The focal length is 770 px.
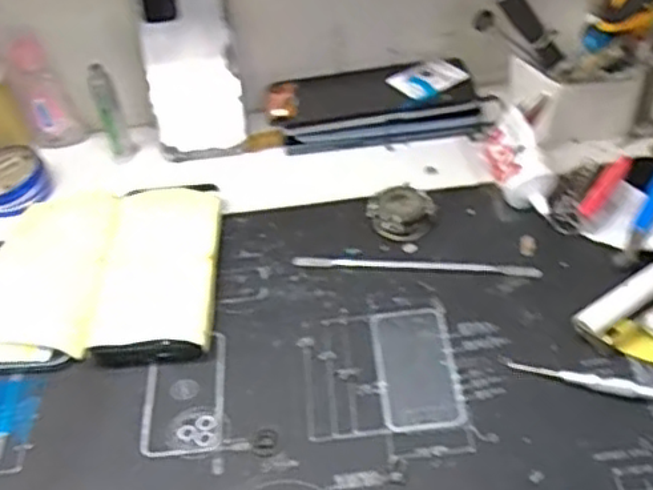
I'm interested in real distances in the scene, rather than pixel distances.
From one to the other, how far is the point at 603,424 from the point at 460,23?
0.364 meters

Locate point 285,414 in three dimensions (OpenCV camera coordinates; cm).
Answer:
(-2.5, 10.2, 46.1)

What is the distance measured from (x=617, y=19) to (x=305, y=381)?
1.072 ft

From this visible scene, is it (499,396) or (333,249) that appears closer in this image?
(499,396)

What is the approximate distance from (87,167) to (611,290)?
0.444 metres

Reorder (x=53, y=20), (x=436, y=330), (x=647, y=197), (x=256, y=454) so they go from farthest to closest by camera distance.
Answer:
1. (x=53, y=20)
2. (x=647, y=197)
3. (x=436, y=330)
4. (x=256, y=454)

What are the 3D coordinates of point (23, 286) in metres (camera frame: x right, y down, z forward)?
(-0.219, 0.030, 0.551)

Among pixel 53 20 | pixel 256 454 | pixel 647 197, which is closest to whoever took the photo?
pixel 256 454

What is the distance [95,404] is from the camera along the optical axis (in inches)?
18.88

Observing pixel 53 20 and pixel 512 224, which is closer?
pixel 512 224

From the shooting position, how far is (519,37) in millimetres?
604

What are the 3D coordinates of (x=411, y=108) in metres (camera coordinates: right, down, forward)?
(0.070, -0.112, 0.631)

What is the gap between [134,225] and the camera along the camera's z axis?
0.564m

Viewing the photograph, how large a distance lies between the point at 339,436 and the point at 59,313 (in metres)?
0.221

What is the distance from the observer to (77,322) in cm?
52.4

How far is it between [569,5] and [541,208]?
16.6cm

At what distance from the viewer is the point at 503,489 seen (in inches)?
16.34

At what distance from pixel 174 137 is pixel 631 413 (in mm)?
412

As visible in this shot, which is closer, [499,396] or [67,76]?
[499,396]

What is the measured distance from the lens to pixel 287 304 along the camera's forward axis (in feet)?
1.722

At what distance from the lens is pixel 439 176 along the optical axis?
0.611 m

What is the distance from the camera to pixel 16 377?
1.639 ft

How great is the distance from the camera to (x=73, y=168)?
673mm
